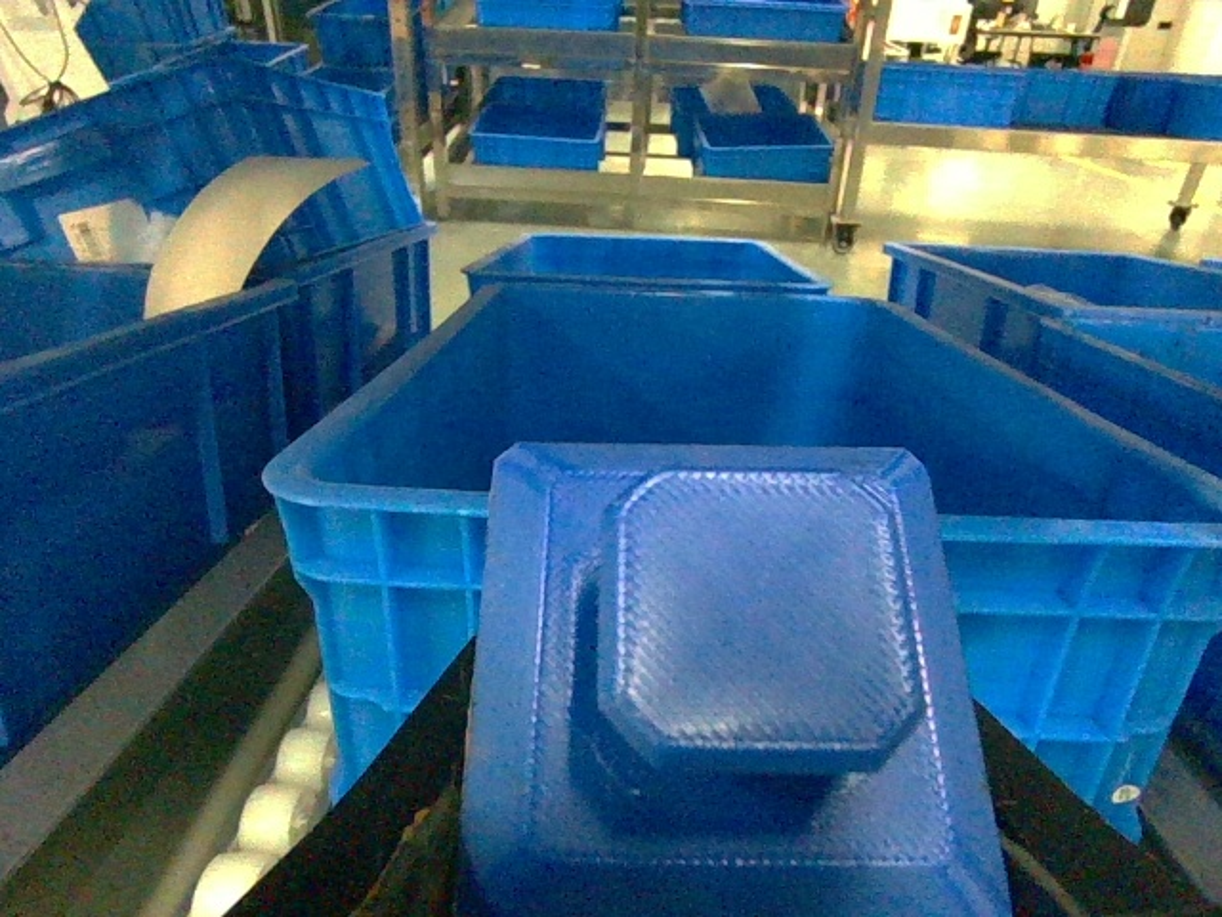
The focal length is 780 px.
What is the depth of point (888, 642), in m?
0.06
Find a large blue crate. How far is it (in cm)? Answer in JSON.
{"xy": [680, 256], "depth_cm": 102.6}
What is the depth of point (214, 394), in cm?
49.4
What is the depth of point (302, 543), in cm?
23.4
